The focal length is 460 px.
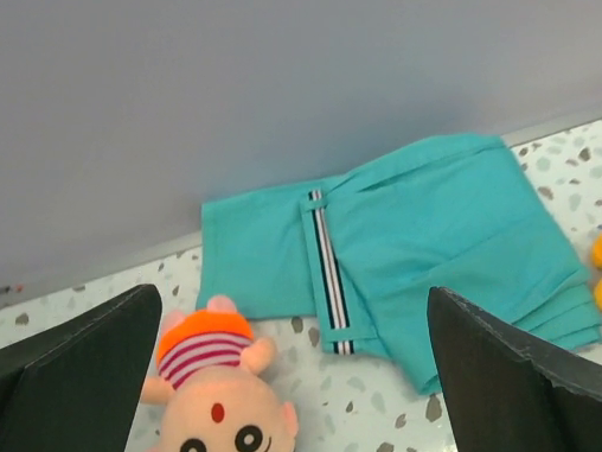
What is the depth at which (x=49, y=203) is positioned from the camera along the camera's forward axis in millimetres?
507

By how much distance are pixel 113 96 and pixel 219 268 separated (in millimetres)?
216

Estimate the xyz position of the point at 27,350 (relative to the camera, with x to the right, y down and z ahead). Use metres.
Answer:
(-0.054, 0.025, 0.093)

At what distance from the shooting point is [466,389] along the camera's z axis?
0.362ft

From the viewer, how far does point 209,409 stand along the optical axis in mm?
365

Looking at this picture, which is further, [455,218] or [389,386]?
[455,218]

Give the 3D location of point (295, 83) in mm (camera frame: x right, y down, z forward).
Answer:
(-5, -139, 449)

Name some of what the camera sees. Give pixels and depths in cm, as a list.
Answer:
- teal cloth [405,247]: 46.4 cm
- striped shirt [206,351]: 41.6 cm

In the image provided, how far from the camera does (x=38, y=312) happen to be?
56.3 centimetres

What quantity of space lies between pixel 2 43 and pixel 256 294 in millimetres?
319

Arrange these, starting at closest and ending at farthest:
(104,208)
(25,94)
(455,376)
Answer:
(455,376), (25,94), (104,208)

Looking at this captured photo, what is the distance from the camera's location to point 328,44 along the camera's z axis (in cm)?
42.1

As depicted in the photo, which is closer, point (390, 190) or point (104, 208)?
point (390, 190)

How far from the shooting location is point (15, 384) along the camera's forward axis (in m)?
0.078

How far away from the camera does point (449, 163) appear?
494mm

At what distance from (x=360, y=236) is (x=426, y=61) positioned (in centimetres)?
19.0

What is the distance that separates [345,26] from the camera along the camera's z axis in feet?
1.345

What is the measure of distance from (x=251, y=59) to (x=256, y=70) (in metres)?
0.013
